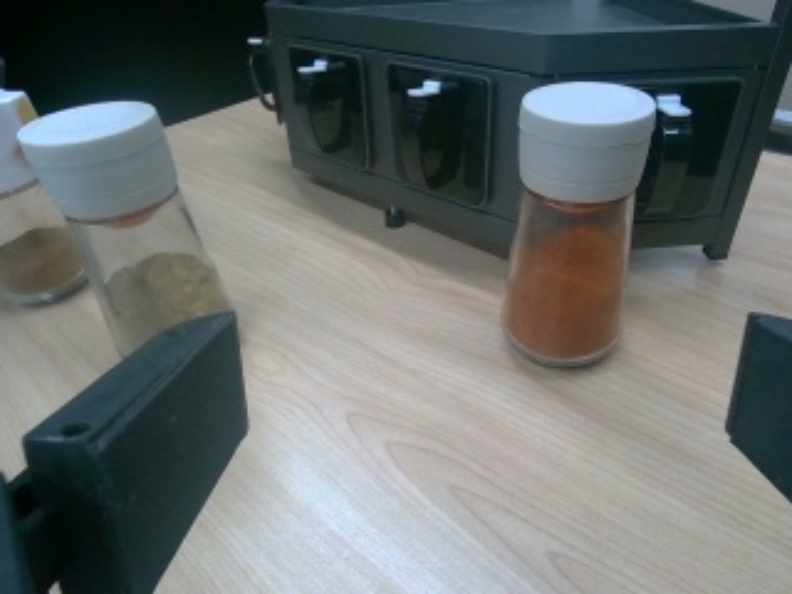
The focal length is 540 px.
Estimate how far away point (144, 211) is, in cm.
25.8
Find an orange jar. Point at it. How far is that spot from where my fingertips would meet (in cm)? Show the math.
Where the fingertips would meet: pixel (479, 339), depth ≈ 11.2 cm
Orange jar: pixel (570, 223), depth ≈ 24.9 cm
Forward = object depth − fingertip depth = 24.9 − 11.2 = 13.7 cm
Right of the fingertips ≈ 5.3 cm
Down from the fingertips ≈ -4.3 cm
Straight-line distance = √(forward² + right² + down²) = √(13.7² + 5.3² + (-4.3)²) = 15.3 cm
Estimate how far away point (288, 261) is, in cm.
40.6
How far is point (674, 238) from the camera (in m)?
0.353
